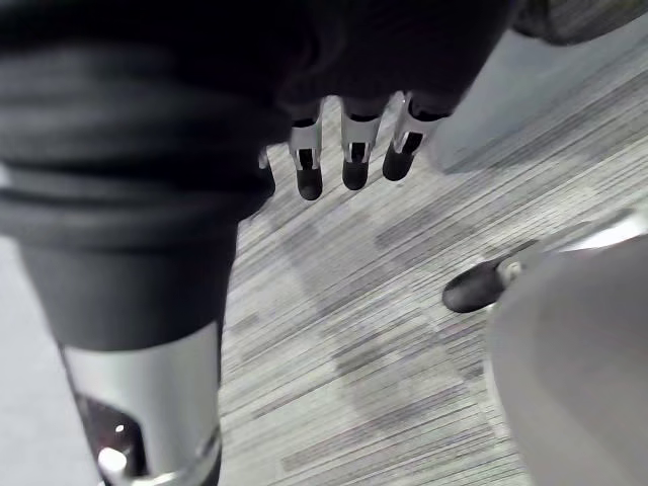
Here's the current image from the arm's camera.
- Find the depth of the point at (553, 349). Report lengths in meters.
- 0.089 m
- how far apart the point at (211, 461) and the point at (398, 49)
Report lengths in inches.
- 4.1 in
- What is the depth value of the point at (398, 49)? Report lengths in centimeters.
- 6.5 cm
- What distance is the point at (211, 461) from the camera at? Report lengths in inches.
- 2.9 in
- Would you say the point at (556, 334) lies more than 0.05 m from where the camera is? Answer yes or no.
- Yes
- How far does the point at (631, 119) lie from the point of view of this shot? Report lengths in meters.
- 0.461 m
